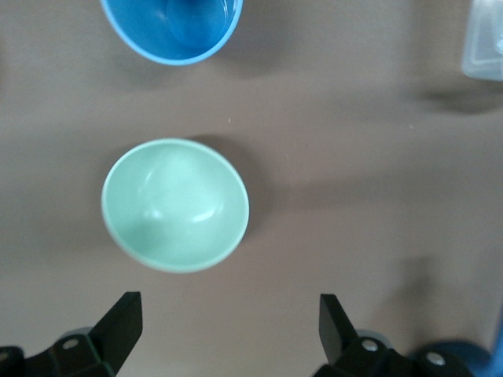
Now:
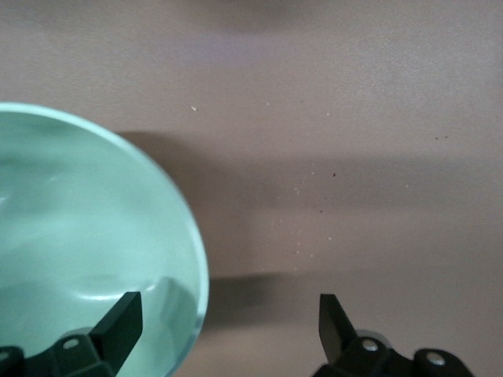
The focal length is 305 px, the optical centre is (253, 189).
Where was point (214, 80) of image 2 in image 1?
[238, 104]
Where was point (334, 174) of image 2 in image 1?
[306, 144]
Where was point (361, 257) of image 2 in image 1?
[326, 187]
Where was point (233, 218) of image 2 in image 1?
[255, 173]
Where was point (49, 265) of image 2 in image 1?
[166, 206]
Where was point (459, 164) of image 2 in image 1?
[376, 131]
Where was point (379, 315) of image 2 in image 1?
[340, 217]
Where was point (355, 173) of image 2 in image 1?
[318, 143]
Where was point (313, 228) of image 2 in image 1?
[298, 174]
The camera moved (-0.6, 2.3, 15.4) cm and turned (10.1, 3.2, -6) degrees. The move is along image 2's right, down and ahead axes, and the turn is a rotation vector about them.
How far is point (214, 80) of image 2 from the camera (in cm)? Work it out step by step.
Same point in image 1: (238, 104)
Lens distortion: small
With the camera's turn undone = (238, 104) rotated by (-10.1, -3.2, 6) degrees = (228, 158)
Parallax in y = 158 − 80 = 78 px
Pixels from centre = 158 − 189 = -31 px
Depth = (focal length × move down − pixels from centre × move ahead) / parallax = (305 × 2.3 − (-31) × 15.4) / 78 = (701.5 − (-477.4)) / 78 = 1178.9 / 78 = 15.1 cm
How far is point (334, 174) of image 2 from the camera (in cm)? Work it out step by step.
Same point in image 1: (306, 144)
Lens distortion: small
With the camera's turn undone = (306, 144) rotated by (-10.1, -3.2, 6) degrees = (290, 203)
Parallax in x = 290 − 334 = -44 px
Pixels from centre = 290 − 253 = 37 px
Depth = (focal length × move right − pixels from centre × move ahead) / parallax = (305 × (-0.6) − 37 × 15.4) / (-44) = (-183 − 569.8) / (-44) = -752.8 / (-44) = 17.1 cm
